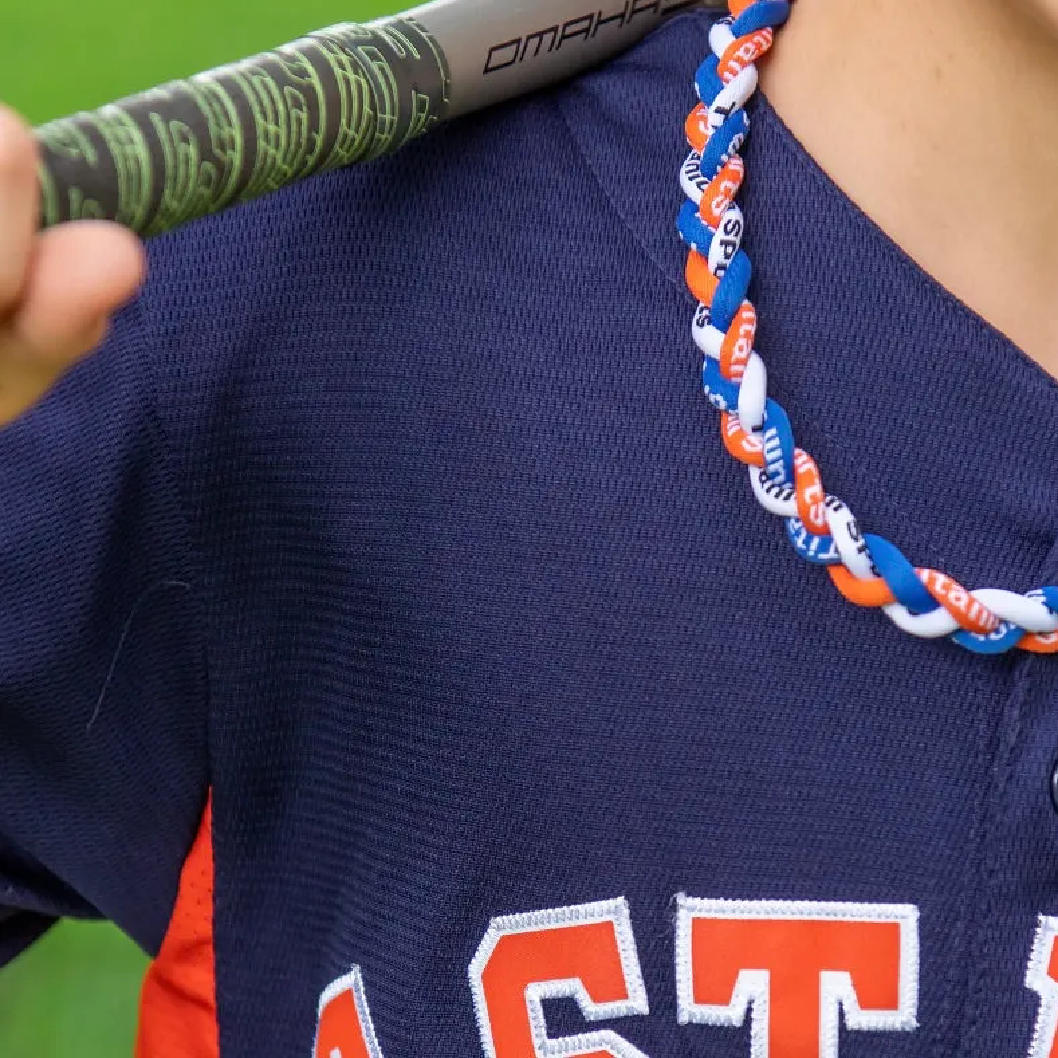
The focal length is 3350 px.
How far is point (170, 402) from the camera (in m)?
1.218
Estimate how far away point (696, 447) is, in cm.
122.8
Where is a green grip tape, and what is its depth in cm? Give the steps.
Pixel: (244, 129)
Edges: (43, 191), (447, 63)
Apparent size = √((447 - 43)² + (191 - 63)²) = 424 px
Actual size ≈ 14.0 cm
Distance from the camera = focal length · actual size / apparent size = 3350 · 14.0 / 424 = 110.6 cm
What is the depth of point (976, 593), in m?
1.202
